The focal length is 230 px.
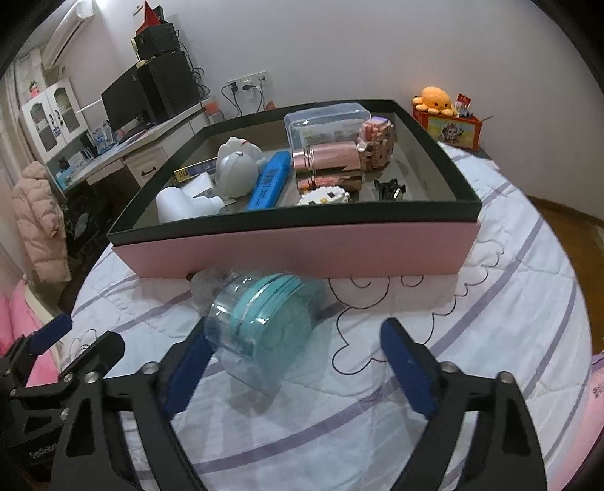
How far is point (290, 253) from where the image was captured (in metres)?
0.136

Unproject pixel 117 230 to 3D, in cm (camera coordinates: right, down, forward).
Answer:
(-16.5, -2.6, 16.6)

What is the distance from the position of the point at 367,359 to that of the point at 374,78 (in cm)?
124.6

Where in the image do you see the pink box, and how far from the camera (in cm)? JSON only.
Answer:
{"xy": [302, 253], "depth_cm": 13.5}

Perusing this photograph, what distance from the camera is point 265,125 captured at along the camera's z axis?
28.6cm

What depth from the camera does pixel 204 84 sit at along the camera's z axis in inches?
39.34

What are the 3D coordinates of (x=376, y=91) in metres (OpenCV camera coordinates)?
(0.397, -0.846, 0.901)

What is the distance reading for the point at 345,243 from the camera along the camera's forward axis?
0.125 m

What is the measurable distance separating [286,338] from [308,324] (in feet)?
0.068

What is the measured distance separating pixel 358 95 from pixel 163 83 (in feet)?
3.224

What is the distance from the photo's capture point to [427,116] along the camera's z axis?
2.507 feet

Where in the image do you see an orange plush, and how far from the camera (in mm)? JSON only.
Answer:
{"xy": [433, 99], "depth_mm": 700}

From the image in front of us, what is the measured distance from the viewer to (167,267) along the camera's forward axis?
169 millimetres

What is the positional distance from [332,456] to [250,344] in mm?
73

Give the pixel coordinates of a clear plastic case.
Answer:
[260, 325]

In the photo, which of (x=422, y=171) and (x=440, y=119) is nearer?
(x=422, y=171)

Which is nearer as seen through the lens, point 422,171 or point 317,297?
point 317,297

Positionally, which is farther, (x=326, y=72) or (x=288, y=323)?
(x=326, y=72)

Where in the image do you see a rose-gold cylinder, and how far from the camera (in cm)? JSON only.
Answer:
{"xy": [328, 166], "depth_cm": 17.3}

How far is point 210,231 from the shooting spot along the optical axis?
13.3 centimetres

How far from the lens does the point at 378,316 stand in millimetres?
129
